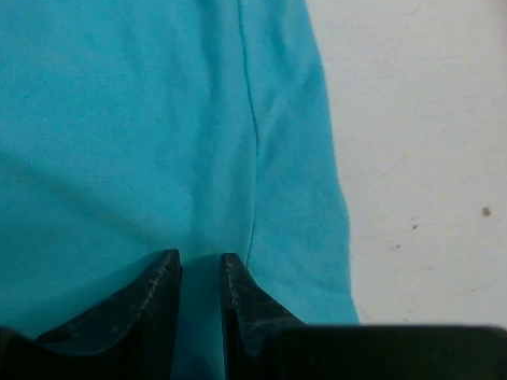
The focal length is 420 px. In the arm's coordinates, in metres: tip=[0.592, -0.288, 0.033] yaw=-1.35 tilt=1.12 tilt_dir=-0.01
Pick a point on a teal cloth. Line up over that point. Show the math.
Teal cloth: pixel (90, 112)
Spot straight below the gripper: (196, 261)
Gap right in the image: about -0.039 m
Gap up in the image: about 0.048 m
Image right, in the arm's axes = (cos(yaw), sin(yaw)) = (cos(-1.35), sin(-1.35)) = (0.219, -0.976)
Image up, in the arm's axes = (-sin(yaw), cos(yaw)) = (0.976, 0.219)
Move = gap right * image right + gap up * image up = -0.039 * (0.219, -0.976) + 0.048 * (0.976, 0.219) = (0.038, 0.049) m
New position = tip + move = (0.592, -0.288) + (0.038, 0.049) = (0.630, -0.239) m
Distance to move = sqrt(0.038^2 + 0.049^2) = 0.062 m
Already lined up (within 0.02 m)? 0.062 >= 0.02, so no
